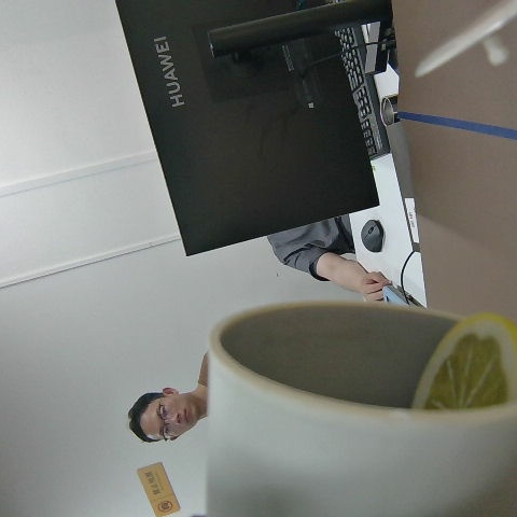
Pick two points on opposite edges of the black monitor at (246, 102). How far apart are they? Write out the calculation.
Actual size: about 31.7 cm
Edge pixels: (151, 128), (346, 76)
Size in the image = sqrt((346 - 151)^2 + (128 - 76)^2) = 202 px
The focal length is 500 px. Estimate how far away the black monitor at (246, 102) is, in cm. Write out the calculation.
Depth = focal length * actual size / size in the image = 500 * 31.7 / 202 = 78.5 cm
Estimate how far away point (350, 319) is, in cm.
16.2
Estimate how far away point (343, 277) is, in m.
1.580
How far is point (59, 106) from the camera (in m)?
2.331
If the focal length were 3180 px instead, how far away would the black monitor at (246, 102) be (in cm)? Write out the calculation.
Depth = focal length * actual size / size in the image = 3180 * 31.7 / 202 = 499.0 cm
